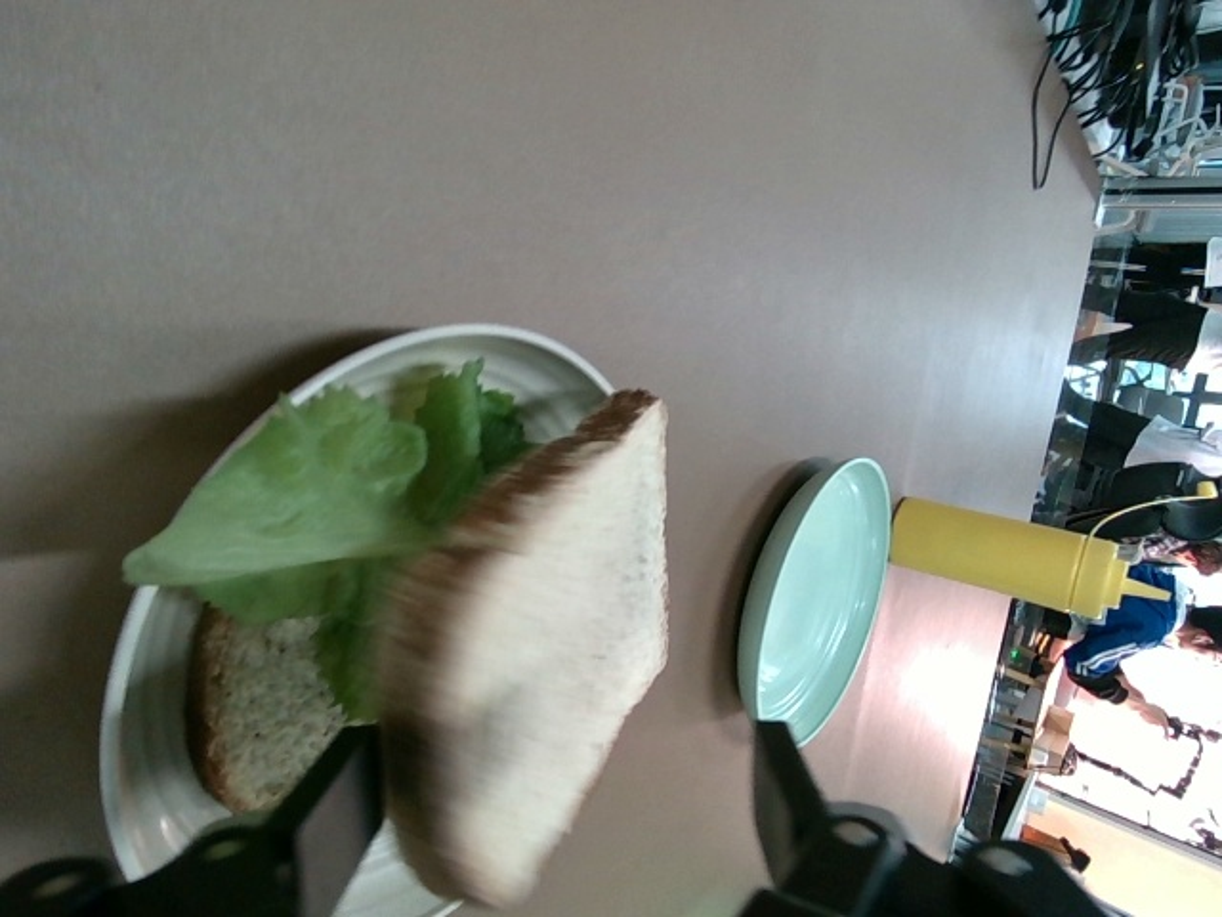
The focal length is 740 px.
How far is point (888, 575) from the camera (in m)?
0.687
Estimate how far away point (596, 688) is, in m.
0.179
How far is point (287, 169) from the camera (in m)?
0.191
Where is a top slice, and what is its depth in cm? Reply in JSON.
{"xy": [535, 640], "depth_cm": 15.9}
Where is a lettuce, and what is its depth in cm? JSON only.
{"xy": [327, 488], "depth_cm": 16.7}
